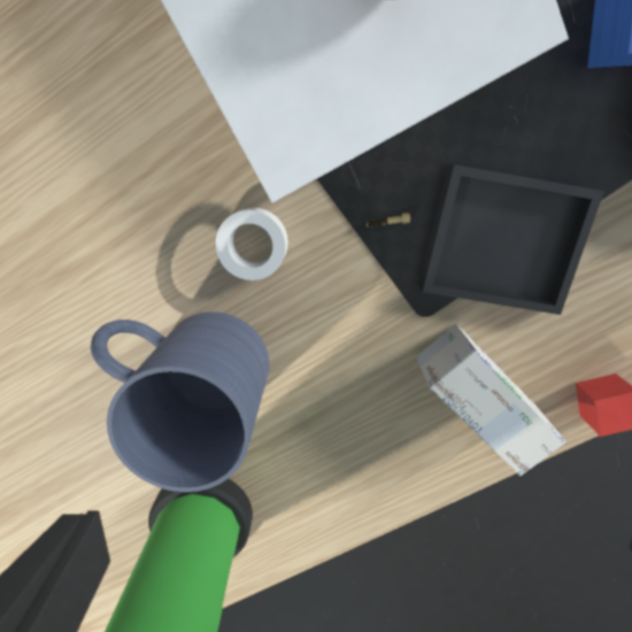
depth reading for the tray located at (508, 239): 13.5 inches
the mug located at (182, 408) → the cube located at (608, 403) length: 12.9 inches
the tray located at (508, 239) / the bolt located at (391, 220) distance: 3.4 inches
